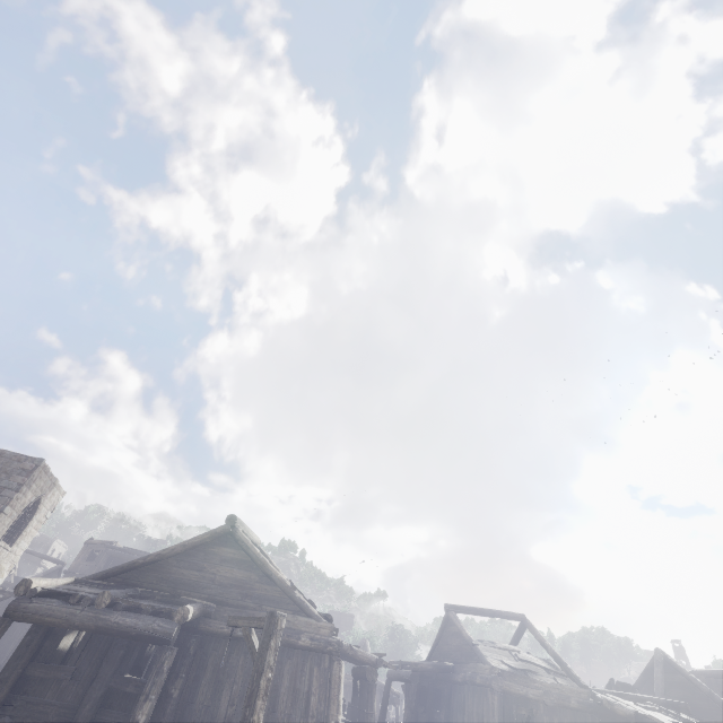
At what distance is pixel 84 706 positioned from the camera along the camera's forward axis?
10016 millimetres

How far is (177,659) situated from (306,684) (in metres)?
4.04

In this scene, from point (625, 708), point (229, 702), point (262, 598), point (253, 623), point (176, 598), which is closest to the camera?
point (253, 623)

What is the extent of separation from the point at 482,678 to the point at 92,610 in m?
17.1

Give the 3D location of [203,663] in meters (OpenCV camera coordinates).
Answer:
(-4.93, 9.46, 11.31)

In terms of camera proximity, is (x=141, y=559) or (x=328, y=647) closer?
(x=328, y=647)

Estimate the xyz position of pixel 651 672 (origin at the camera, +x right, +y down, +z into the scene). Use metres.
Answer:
(18.60, 19.98, 23.20)

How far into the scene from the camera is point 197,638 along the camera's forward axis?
37.8ft

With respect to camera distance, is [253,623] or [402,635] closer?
[253,623]

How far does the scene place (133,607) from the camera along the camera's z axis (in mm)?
11031

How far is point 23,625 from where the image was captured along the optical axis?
29047 millimetres

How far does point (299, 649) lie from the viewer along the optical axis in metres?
11.9

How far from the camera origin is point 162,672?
9.42 metres

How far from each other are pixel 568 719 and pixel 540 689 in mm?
1480

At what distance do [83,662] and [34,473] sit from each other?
1679 centimetres

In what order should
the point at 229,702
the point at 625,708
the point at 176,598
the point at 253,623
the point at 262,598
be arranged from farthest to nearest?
the point at 625,708 → the point at 262,598 → the point at 176,598 → the point at 229,702 → the point at 253,623

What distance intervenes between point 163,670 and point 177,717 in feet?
7.85

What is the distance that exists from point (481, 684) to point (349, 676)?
70.4 feet

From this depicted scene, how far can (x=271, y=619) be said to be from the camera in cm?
725

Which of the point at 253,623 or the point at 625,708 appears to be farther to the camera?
the point at 625,708

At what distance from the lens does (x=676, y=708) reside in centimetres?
1731

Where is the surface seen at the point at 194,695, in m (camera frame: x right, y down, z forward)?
(-4.97, 9.96, 10.79)

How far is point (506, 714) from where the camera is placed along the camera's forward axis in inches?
629
